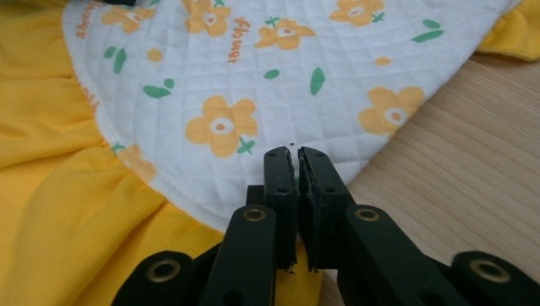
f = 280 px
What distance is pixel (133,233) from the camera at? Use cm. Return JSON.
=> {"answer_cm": 9.2}
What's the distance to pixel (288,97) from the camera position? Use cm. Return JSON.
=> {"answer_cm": 10.9}
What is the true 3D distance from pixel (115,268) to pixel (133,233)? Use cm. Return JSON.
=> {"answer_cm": 1.1}
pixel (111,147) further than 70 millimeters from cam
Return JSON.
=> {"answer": true}
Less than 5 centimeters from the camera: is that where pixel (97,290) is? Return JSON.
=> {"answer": false}
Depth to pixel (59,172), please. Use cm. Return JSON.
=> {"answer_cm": 9.7}
